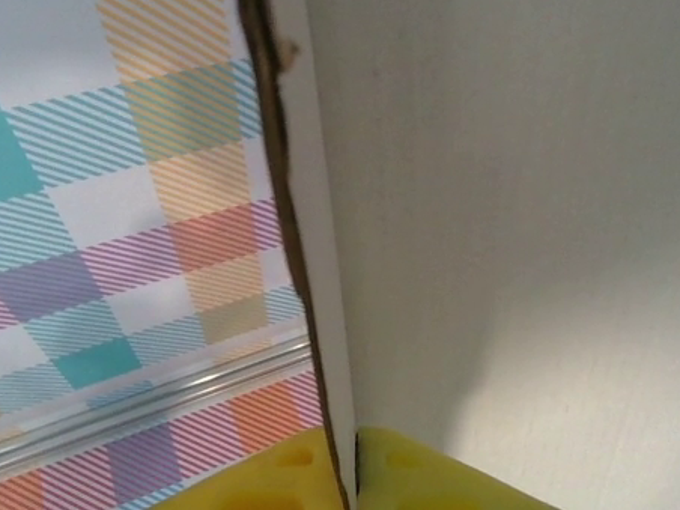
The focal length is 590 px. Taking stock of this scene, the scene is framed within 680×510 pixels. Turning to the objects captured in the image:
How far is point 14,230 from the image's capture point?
0.524 meters

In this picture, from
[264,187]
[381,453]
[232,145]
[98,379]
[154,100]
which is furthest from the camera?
[98,379]

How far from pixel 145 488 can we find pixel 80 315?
0.926ft

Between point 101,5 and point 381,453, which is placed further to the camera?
point 101,5

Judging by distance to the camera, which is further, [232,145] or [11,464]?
[11,464]

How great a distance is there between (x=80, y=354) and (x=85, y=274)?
15.3 cm

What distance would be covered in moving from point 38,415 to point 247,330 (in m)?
0.292

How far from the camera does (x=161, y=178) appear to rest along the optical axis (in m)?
0.540

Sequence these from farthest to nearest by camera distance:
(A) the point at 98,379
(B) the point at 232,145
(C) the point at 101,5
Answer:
1. (A) the point at 98,379
2. (B) the point at 232,145
3. (C) the point at 101,5

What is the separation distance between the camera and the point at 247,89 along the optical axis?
0.498 meters

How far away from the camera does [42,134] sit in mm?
460

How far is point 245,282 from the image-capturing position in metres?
0.720

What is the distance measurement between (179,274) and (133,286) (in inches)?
2.01

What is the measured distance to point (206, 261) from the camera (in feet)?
2.165

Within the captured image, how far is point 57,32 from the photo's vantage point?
40.3 cm

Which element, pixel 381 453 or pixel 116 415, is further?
pixel 116 415

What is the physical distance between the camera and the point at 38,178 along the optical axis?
0.490m

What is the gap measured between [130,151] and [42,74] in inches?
3.88

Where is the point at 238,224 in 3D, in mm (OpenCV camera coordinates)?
(-108, -32, 632)

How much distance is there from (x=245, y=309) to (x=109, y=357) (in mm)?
177

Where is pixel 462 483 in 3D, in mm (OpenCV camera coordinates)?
(15, 29, 75)

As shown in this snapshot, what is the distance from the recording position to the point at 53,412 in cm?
78.5

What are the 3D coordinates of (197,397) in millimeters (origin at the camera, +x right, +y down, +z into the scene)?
(-203, 204, 849)
